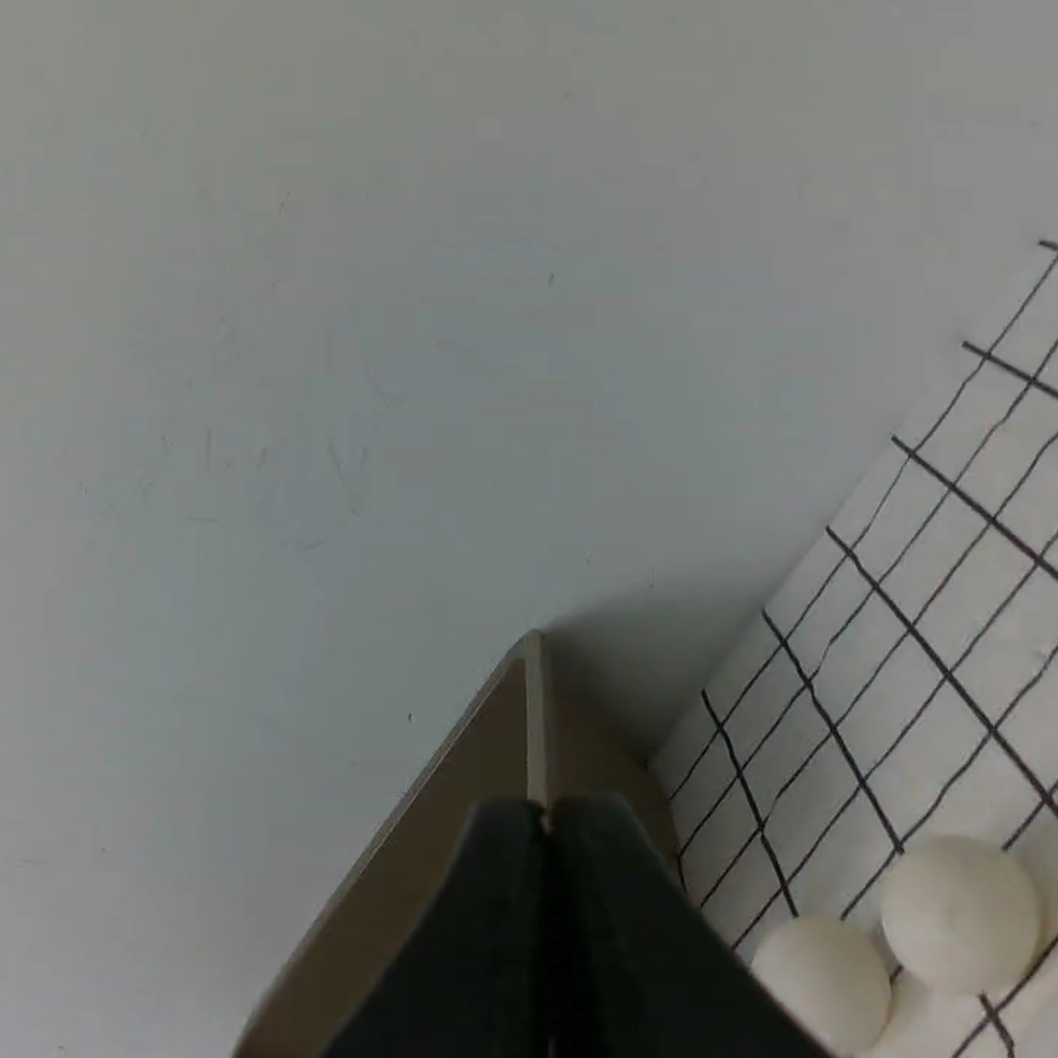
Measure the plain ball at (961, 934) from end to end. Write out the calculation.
Physical span ≈ 4.2 cm
Opposite edges: (961, 836), (961, 995)
Span in the image = 995 - 836 = 159 px
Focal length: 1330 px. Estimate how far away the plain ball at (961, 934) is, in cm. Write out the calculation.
Depth = focal length * physical span / span in the image = 1330 * 4.2 / 159 = 35.1 cm
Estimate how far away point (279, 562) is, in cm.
61.7
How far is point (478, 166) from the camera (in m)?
0.544
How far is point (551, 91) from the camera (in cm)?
53.2
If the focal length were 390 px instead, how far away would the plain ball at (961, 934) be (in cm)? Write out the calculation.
Depth = focal length * physical span / span in the image = 390 * 4.2 / 159 = 10.3 cm
